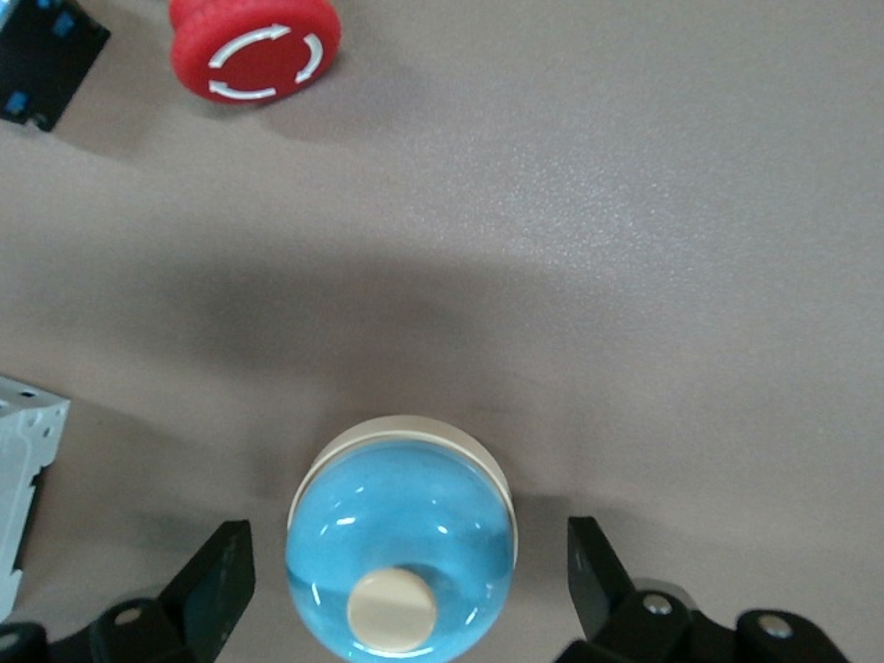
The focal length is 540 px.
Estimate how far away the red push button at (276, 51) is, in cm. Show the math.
Actual size ≈ 3.6 cm
Edge pixels: (171, 51), (336, 51)
Size in the image = 336 - 171 = 165 px
Distance from the camera = focal length × actual size / size in the image = 540 × 3.6 / 165 = 11.8 cm
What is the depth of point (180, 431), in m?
0.15
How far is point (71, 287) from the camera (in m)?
0.15
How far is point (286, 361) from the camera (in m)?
0.15
